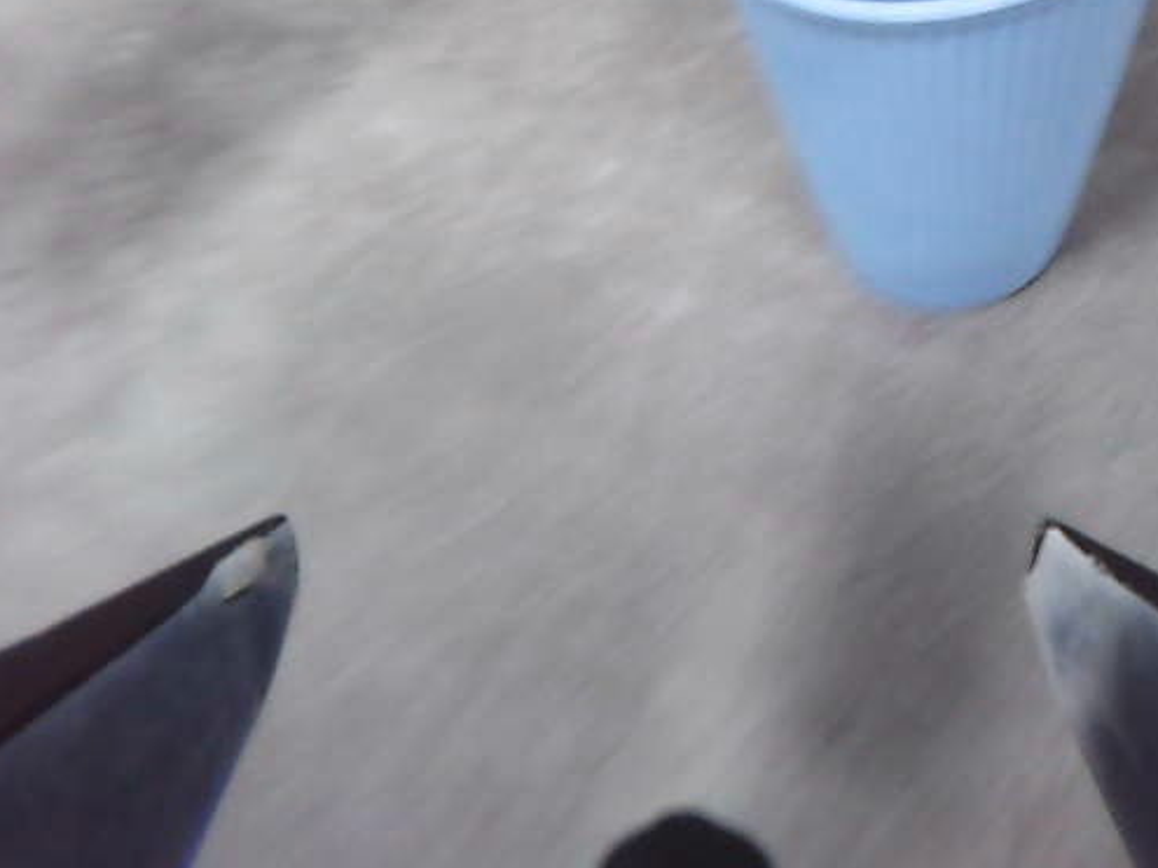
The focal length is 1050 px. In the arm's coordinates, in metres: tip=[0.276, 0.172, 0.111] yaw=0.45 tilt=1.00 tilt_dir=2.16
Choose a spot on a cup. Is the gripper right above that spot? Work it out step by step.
Cup: at (950, 15)
Going straight down, the gripper lands at: (764, 748)
Offset right in the picture ≈ 0.045 m
Offset up in the picture ≈ 0.078 m
Picture right, in the arm's axes = (cos(yaw), sin(yaw)) = (cos(0.45), sin(0.45)) = (0.900, 0.435)
Picture up, in the arm's axes = (-sin(yaw), cos(yaw)) = (-0.435, 0.900)
Move = offset right × picture right + offset up × picture up = 0.045 × (0.900, 0.435) + 0.078 × (-0.435, 0.900) = (0.007, 0.090) m
Target = tip + move = (0.276, 0.172) + (0.007, 0.090) = (0.283, 0.262) m
Length of the move = √(0.007² + 0.090²) = 0.090 m
Lined up (within 0.02 m)? 0.090 ≥ 0.02, so no
